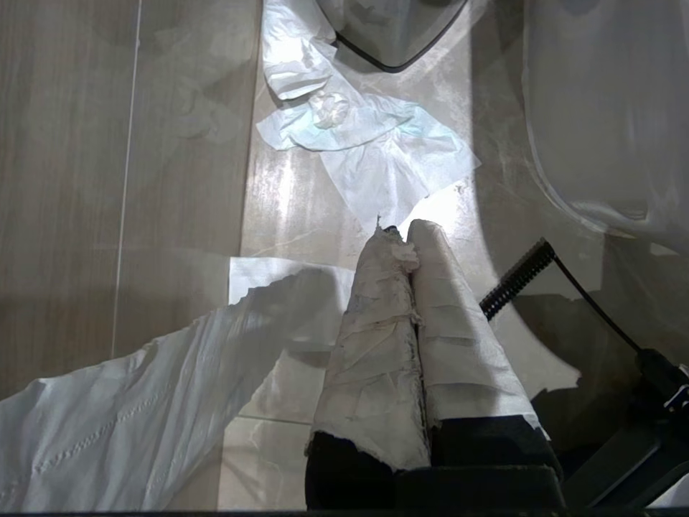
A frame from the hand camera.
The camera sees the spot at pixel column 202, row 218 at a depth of 466 mm.
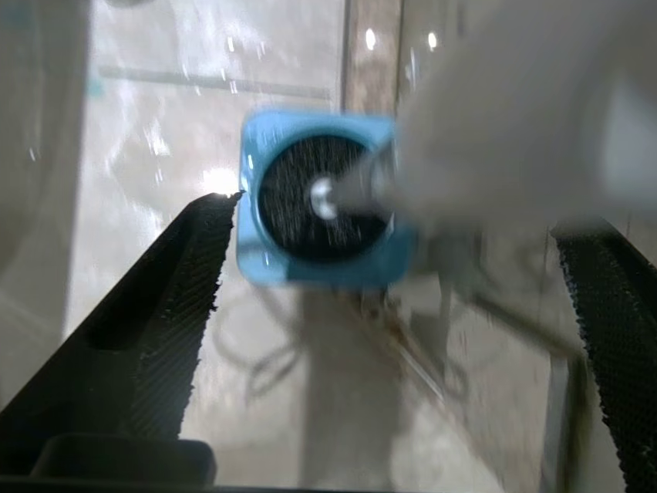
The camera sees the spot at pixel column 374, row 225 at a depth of 296 mm.
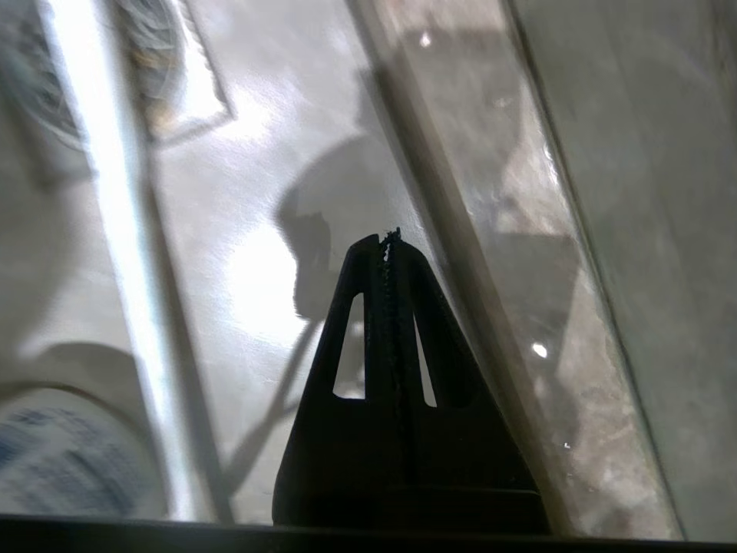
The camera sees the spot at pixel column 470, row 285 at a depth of 203 mm.
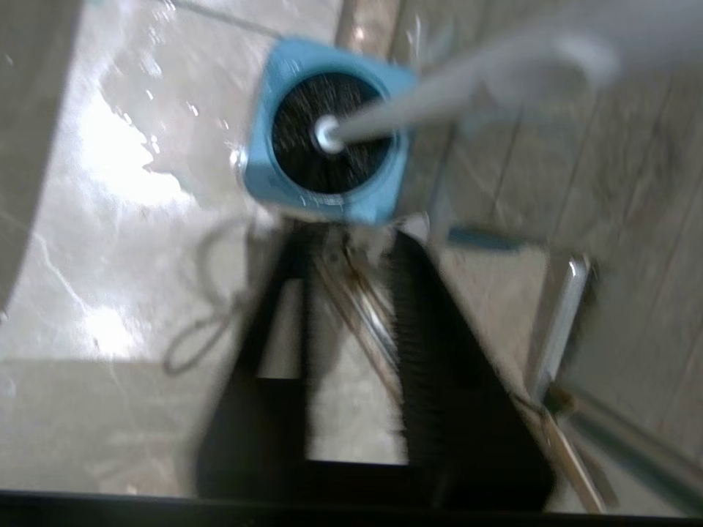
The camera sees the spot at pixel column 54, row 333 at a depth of 418 mm.
